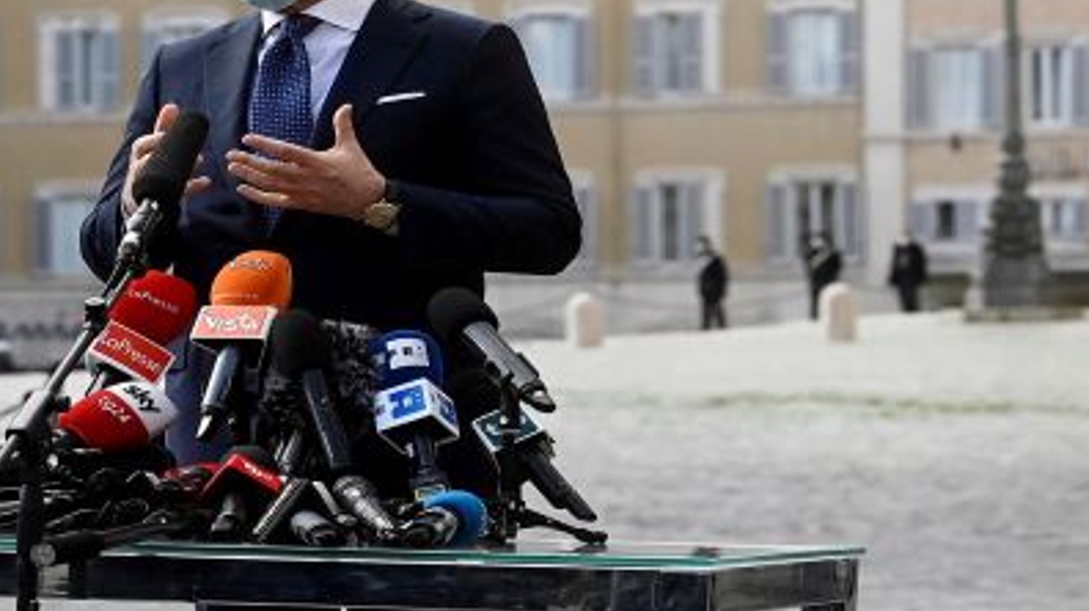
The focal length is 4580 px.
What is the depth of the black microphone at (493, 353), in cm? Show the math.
Edge pixels: (442, 288), (548, 413)
Real span across the view ≈ 19.4 cm
Apparent span = sqrt((548 - 442)^2 + (413 - 288)^2) = 164 px
Depth = focal length * real span / apparent span = 4580 * 19.4 / 164 = 541.8 cm
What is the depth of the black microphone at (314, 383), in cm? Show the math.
Edge pixels: (296, 311), (327, 469)
Real span across the view ≈ 18.8 cm
Apparent span = sqrt((327 - 296)^2 + (469 - 311)^2) = 161 px
Depth = focal length * real span / apparent span = 4580 * 18.8 / 161 = 534.8 cm
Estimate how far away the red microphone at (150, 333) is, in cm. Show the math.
Edge pixels: (171, 274), (123, 373)
Real span across the view ≈ 12.9 cm
Apparent span = sqrt((171 - 123)^2 + (373 - 274)^2) = 110 px
Depth = focal length * real span / apparent span = 4580 * 12.9 / 110 = 537.1 cm
